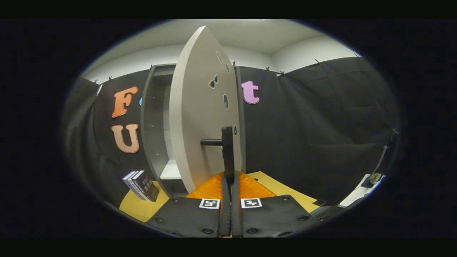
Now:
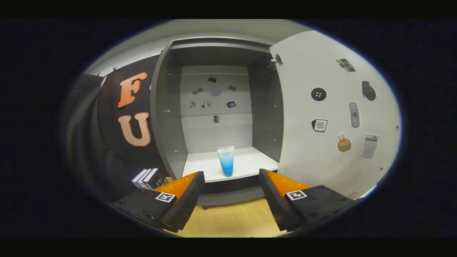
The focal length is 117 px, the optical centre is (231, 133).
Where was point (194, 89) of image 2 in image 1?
hidden
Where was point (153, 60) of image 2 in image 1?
[144, 76]
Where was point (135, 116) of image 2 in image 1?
[127, 126]
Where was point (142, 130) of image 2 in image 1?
[132, 139]
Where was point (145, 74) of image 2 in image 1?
[136, 89]
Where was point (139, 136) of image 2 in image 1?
[129, 144]
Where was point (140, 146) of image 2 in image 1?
[129, 152]
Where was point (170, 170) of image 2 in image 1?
[152, 167]
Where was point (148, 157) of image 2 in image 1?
[136, 162]
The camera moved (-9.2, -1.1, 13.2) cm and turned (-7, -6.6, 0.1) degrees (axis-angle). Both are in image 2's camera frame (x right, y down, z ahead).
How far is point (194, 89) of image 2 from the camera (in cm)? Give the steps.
Same point in image 1: hidden, so can't triangulate
Depth by eye: about 53.9 cm
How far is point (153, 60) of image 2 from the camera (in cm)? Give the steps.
Same point in image 1: (144, 76)
Lens distortion: too large to triangulate
Depth by eye: about 59.8 cm
